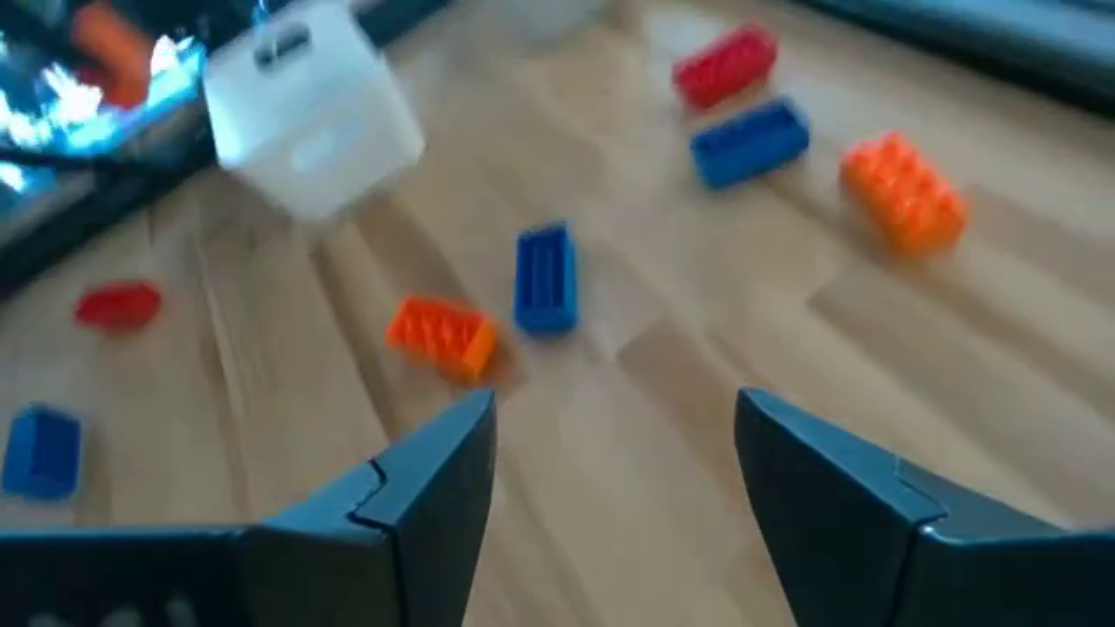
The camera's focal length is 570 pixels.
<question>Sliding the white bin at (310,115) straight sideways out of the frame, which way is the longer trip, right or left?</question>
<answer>Right.</answer>
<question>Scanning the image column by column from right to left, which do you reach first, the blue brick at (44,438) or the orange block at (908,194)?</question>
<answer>The orange block.</answer>
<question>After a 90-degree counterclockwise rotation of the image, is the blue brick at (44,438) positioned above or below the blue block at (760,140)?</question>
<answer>Below.</answer>
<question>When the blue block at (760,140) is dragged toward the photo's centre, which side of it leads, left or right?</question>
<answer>Left.</answer>
